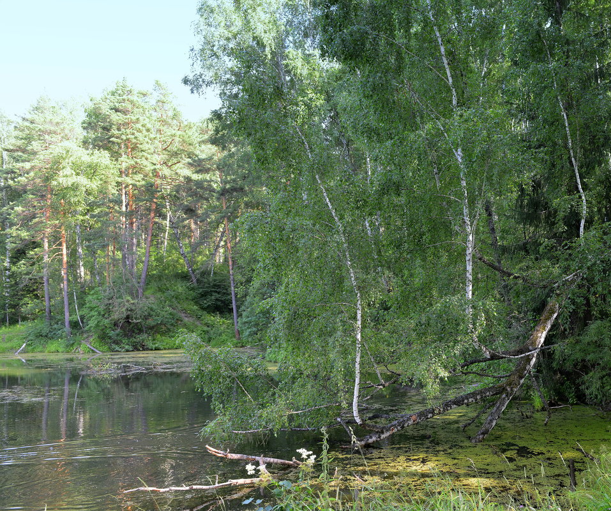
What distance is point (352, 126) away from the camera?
991 centimetres

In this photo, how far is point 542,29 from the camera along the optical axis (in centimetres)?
857

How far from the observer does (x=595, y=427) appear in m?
7.91

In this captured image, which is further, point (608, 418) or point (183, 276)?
point (183, 276)

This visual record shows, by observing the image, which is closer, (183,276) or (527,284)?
(527,284)

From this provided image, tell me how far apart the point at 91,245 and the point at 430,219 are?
80.1 ft

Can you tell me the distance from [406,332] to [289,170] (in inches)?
132

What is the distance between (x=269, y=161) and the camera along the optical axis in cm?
860

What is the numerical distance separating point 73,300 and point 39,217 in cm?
588

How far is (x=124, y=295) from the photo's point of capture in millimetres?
26562

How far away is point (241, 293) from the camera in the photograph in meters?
25.5

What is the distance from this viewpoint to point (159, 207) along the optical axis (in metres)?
30.6

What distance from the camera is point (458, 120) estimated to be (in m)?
7.25

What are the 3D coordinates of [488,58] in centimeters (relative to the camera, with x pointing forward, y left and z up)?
(958, -351, 379)

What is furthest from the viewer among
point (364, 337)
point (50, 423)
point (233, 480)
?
point (50, 423)

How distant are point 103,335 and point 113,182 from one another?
9.17 meters

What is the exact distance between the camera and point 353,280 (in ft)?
25.0

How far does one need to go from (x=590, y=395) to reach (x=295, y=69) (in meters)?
13.3

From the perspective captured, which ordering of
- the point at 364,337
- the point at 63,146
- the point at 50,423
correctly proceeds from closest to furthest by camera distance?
the point at 364,337 < the point at 50,423 < the point at 63,146

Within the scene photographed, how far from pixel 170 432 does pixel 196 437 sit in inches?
27.7

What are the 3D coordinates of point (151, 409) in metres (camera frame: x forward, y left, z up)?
(11.72, 3.61, -3.61)

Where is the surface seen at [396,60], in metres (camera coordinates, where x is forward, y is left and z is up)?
(8.88, -1.61, 3.46)

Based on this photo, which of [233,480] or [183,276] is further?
[183,276]
